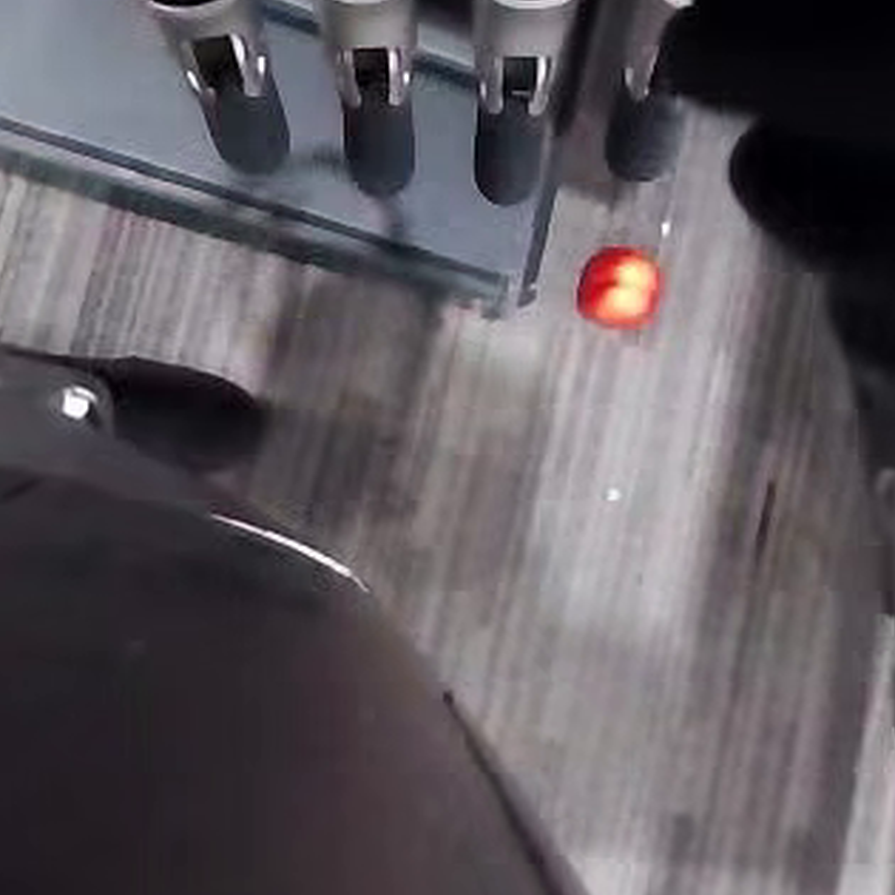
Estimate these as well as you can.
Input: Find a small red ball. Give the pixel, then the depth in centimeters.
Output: [615, 288], 54.6 cm
